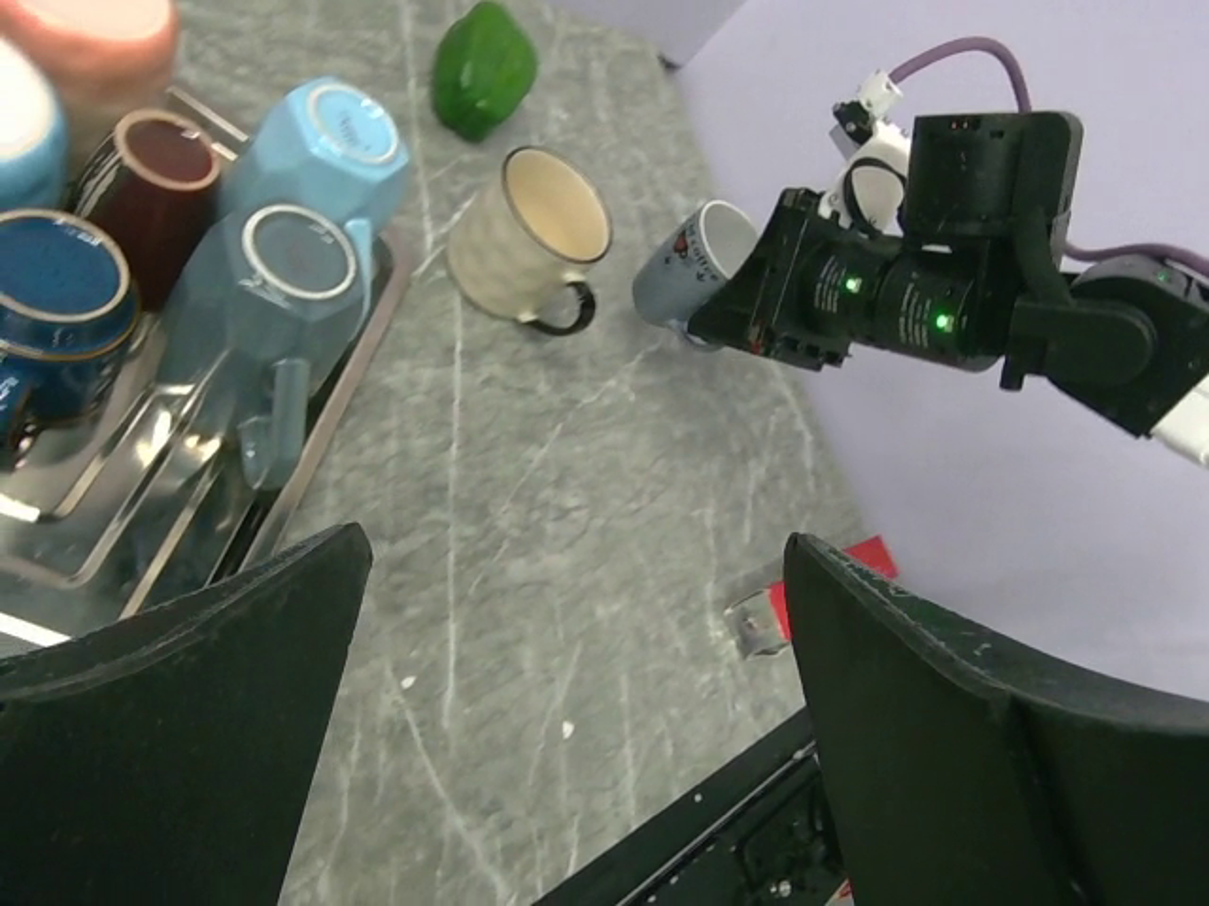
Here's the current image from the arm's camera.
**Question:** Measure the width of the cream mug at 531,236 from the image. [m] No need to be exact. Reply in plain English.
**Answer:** The cream mug at 531,236 is roughly 0.09 m across.

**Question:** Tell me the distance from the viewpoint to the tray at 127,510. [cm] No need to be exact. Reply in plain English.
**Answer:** The range from the camera to the tray at 127,510 is 34 cm.

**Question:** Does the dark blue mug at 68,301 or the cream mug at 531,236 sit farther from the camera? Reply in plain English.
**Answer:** Looking at the dark blue mug at 68,301 and the cream mug at 531,236, the one further back is the cream mug.

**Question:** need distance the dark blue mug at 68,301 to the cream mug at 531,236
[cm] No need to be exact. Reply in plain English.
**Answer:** The straight-line distance between the dark blue mug at 68,301 and the cream mug at 531,236 is 25 cm.

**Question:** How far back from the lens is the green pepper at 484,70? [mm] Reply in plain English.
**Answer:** The estimated depth of the green pepper at 484,70 from the camera is 544 mm.

